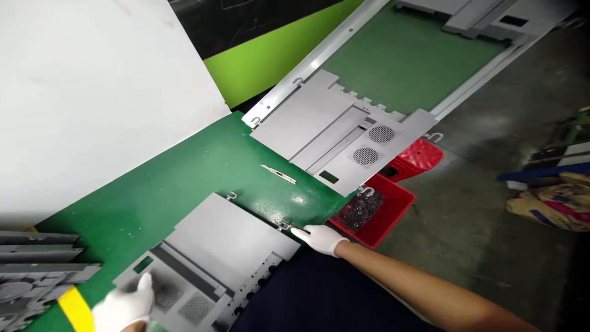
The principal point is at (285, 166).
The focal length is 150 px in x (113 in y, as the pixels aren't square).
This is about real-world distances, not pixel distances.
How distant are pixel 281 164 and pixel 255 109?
281 millimetres

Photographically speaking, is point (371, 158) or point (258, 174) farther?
point (258, 174)

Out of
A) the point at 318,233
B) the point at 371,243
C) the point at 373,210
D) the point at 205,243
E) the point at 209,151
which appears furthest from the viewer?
the point at 373,210

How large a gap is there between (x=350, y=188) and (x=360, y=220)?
1081mm

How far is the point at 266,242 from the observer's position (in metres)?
0.443

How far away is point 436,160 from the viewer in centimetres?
96.9

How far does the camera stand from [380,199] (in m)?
1.319

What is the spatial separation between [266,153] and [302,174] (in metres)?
0.192

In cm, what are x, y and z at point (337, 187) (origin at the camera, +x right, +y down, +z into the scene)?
(14.5, 7.8, 41.3)

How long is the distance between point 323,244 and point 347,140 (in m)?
0.392

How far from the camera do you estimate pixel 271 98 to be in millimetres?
510

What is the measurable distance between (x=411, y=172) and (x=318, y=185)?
2.743ft

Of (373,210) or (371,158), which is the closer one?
(371,158)

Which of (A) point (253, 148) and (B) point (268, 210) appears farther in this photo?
(A) point (253, 148)

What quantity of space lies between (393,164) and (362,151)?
0.812m

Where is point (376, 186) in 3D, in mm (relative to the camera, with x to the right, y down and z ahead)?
(892, 259, 1447)

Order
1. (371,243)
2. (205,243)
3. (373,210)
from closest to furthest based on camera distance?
(205,243) → (371,243) → (373,210)

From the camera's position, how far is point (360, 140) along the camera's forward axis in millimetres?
420

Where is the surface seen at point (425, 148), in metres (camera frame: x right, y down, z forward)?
(0.936, -0.161, 0.984)

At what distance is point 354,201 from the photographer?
1311 millimetres

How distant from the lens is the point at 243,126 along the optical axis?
2.198 ft

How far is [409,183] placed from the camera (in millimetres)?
1425

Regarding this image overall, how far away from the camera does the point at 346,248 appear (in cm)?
33.7
